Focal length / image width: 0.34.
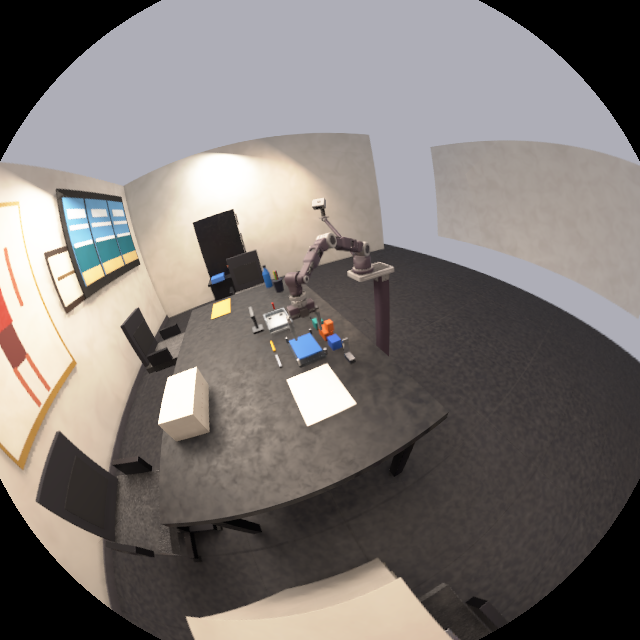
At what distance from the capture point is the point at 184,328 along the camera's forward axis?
10.887ft

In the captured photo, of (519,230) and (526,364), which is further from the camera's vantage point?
(519,230)

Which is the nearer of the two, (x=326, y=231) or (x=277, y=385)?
(x=277, y=385)

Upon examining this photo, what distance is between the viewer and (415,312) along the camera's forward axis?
253.5 centimetres

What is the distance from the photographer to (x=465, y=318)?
87.40 inches

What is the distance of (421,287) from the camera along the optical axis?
3.095 metres

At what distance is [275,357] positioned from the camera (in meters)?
1.080

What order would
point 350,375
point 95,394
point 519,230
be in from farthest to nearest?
point 519,230 > point 95,394 > point 350,375

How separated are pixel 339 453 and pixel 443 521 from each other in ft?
3.109

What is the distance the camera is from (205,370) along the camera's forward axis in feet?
3.499

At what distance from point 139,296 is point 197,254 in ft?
4.724

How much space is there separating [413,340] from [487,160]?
18.538 feet

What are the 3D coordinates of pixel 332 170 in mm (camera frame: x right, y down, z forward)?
(277, -3315, 3971)

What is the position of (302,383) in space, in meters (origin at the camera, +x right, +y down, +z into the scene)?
(-0.074, 0.270, 0.886)

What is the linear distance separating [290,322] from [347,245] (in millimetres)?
467

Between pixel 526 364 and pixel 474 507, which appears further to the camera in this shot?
pixel 526 364

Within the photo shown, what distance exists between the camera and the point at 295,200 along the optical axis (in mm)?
4015

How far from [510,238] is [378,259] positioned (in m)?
3.826

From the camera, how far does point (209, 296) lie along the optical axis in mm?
4170

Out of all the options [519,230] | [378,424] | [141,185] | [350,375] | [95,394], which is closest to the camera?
[378,424]

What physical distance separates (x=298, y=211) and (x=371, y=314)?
9.485 ft

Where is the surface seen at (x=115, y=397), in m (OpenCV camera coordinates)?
(-2.356, 0.893, 1.560)

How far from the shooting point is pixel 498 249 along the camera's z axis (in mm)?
4254
